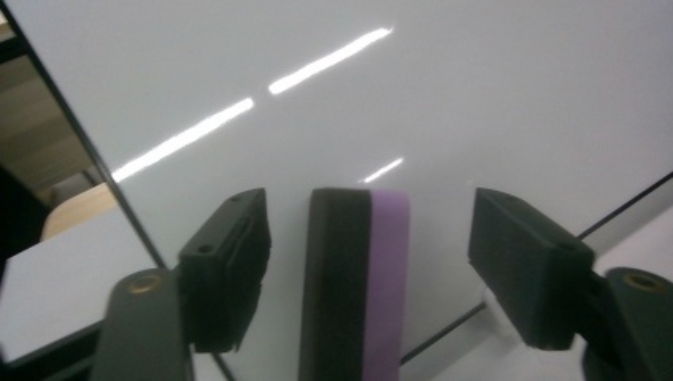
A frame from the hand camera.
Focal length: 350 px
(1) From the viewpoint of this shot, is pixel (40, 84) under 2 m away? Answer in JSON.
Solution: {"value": true}
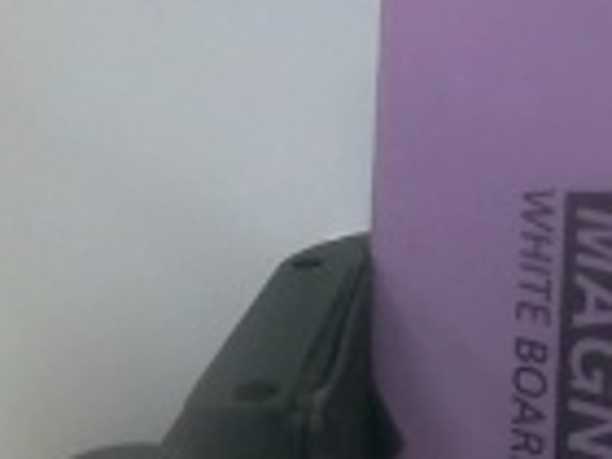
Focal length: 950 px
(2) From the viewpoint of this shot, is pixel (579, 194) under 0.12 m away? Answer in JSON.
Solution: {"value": true}
